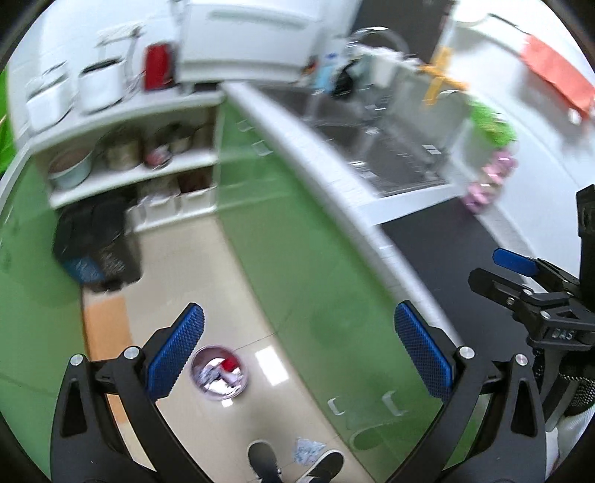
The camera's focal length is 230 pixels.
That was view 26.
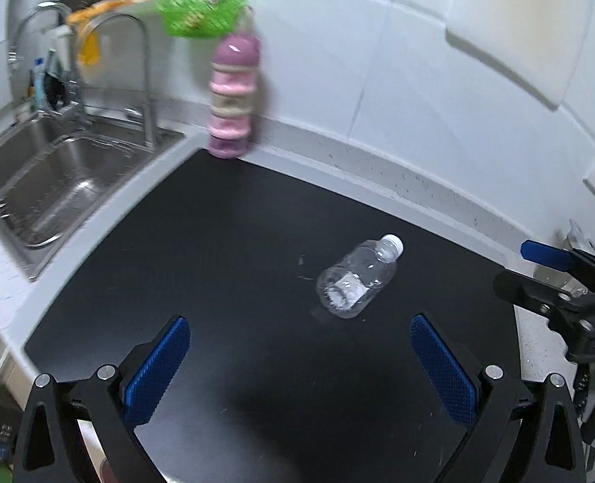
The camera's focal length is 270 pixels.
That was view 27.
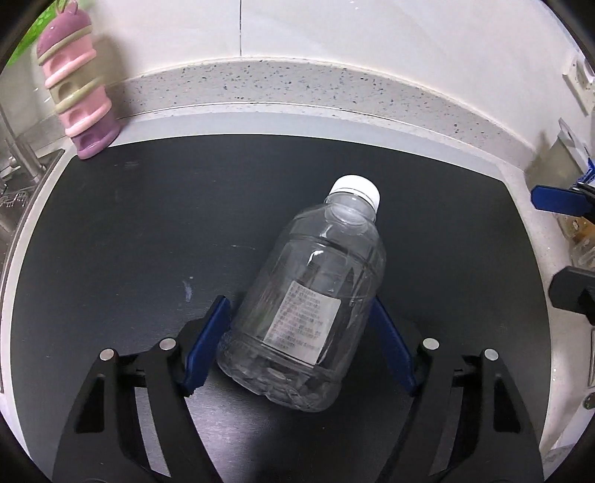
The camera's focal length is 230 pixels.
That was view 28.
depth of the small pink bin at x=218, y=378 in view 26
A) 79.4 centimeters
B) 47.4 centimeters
A
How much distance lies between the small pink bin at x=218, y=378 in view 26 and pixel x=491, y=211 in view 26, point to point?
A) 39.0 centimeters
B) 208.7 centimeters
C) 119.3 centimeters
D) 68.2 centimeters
C
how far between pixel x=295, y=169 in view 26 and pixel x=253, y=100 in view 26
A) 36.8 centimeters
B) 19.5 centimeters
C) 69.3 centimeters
A
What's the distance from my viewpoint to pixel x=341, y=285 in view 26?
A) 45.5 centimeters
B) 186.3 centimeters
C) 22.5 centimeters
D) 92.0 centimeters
A
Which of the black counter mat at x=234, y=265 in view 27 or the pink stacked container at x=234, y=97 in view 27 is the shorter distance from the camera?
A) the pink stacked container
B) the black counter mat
B
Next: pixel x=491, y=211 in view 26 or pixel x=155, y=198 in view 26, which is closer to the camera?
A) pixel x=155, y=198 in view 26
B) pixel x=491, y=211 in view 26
B
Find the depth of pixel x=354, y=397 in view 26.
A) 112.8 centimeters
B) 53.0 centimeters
B
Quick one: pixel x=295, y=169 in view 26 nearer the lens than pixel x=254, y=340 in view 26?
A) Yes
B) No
A
